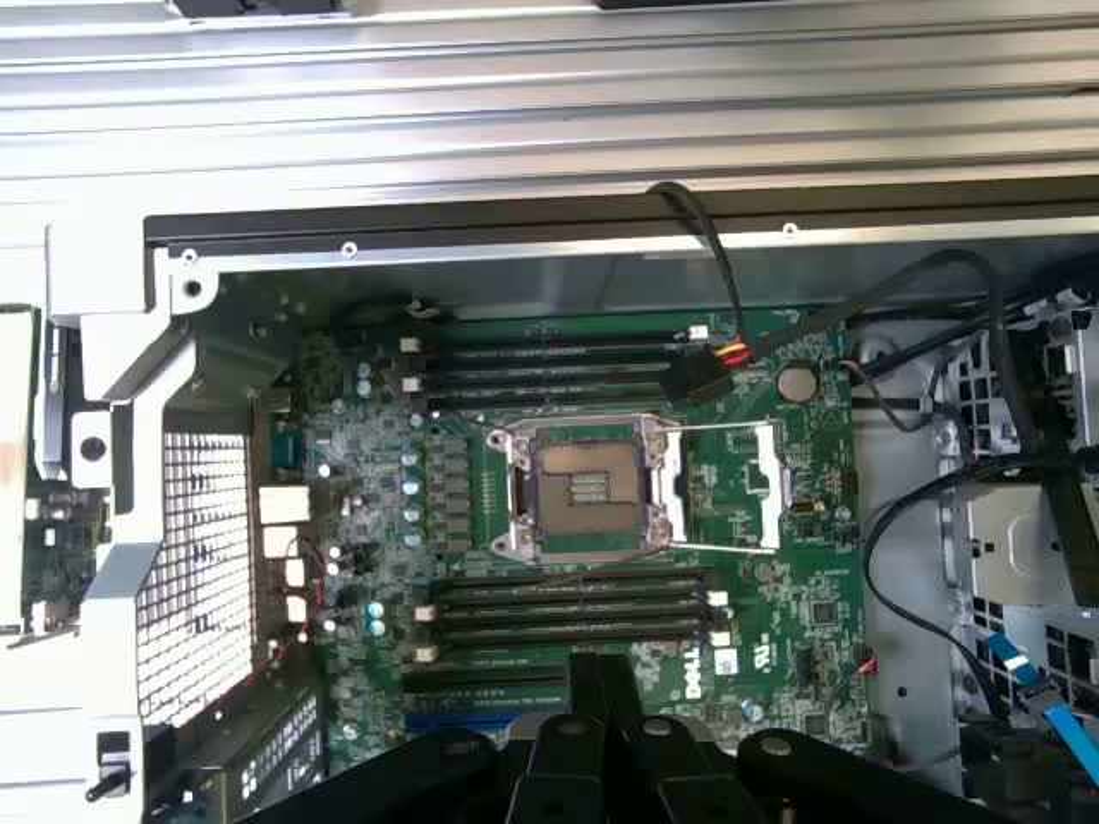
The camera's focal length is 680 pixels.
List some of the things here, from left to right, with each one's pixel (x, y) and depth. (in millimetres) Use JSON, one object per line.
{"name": "black RAM slot", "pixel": [425, 680], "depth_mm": 351}
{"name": "white plastic connector", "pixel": [425, 613], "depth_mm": 338}
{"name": "blue expansion slot", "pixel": [488, 721], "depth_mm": 349}
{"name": "green computer motherboard", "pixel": [497, 500], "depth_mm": 359}
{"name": "black RAM slot", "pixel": [536, 380], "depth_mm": 360}
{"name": "black RAM slot", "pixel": [581, 611], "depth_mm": 355}
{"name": "black RAM slot", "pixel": [646, 357], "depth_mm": 360}
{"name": "black RAM slot", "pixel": [649, 395], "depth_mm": 360}
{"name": "black RAM slot", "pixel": [656, 337], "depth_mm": 360}
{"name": "black RAM slot", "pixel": [658, 574], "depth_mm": 356}
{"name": "black RAM slot", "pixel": [675, 591], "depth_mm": 355}
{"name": "black RAM slot", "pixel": [684, 630], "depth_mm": 354}
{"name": "black power cable", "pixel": [684, 201], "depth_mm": 207}
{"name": "black cable connector", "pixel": [698, 376], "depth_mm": 224}

